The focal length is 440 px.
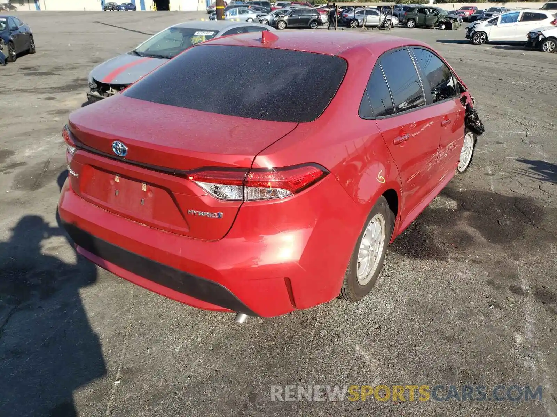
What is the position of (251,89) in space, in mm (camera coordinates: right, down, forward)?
(-170, -752, 2793)

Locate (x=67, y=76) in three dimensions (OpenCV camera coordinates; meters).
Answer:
(-5.83, -3.65, 12.23)

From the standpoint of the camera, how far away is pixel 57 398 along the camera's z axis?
2.36 meters

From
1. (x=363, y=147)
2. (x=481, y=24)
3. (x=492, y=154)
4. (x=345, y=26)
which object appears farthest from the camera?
(x=345, y=26)

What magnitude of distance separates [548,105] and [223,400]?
1031 cm

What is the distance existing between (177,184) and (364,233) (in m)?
1.22

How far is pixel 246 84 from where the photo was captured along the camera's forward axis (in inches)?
112

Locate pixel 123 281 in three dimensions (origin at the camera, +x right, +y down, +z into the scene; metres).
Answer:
(-1.18, 0.56, 3.37)

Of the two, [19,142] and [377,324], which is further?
[19,142]

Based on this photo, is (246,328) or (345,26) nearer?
(246,328)

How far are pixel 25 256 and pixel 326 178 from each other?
2726 mm

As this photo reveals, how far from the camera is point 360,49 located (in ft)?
10.0

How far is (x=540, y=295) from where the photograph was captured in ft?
11.0

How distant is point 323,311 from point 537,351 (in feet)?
4.44

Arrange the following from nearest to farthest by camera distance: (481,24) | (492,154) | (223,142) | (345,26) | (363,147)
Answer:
1. (223,142)
2. (363,147)
3. (492,154)
4. (481,24)
5. (345,26)

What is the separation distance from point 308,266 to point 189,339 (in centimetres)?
101

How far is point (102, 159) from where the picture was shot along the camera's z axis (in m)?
2.49

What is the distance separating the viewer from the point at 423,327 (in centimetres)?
296

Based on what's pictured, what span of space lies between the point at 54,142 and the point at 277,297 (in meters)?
5.52

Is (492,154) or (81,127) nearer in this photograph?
(81,127)

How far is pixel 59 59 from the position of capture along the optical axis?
51.0ft

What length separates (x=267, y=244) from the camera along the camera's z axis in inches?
87.7

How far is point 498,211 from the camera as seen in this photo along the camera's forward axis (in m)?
4.68
